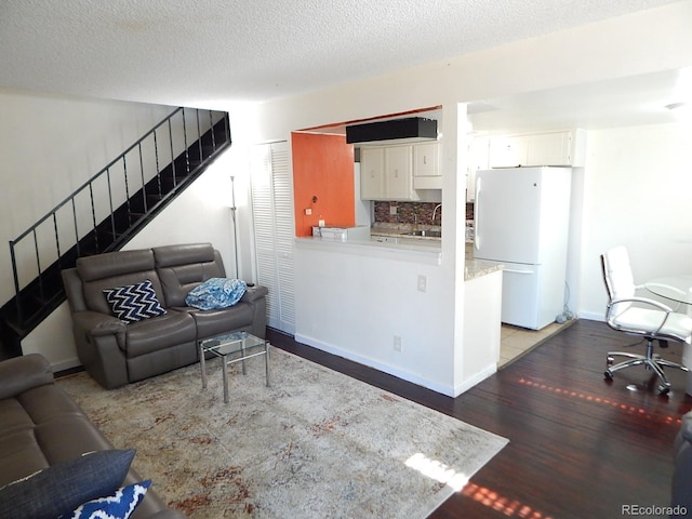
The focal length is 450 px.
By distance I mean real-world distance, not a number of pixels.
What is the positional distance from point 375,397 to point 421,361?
1.59 feet

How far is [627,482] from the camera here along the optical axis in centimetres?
240

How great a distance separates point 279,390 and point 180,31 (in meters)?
2.53

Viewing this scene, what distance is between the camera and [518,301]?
4.92 meters

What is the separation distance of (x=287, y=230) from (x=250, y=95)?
133 cm

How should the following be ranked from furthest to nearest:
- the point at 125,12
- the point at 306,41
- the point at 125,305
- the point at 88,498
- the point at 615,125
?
the point at 615,125 → the point at 125,305 → the point at 306,41 → the point at 125,12 → the point at 88,498

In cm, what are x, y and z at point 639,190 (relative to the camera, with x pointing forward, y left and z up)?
(480, -313, 73)

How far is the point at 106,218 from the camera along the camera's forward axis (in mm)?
5129

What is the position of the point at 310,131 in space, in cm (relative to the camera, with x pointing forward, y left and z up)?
(442, 34, 126)

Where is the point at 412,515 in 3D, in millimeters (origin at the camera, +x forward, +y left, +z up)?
(2184, -322, -1239)

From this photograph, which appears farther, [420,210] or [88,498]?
[420,210]

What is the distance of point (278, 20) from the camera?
223cm

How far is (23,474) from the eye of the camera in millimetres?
1829

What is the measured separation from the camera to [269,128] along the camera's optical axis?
460cm

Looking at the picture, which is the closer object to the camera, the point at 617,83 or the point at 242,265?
the point at 617,83

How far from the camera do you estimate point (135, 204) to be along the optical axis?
17.4ft

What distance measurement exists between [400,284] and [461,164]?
1.07m

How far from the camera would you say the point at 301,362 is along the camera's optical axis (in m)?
4.09

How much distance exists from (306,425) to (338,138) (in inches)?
117

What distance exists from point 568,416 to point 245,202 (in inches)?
147

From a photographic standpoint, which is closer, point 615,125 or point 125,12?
point 125,12

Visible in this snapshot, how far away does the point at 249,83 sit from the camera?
12.1 ft

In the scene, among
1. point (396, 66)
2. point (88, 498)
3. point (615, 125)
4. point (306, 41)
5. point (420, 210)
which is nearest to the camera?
point (88, 498)
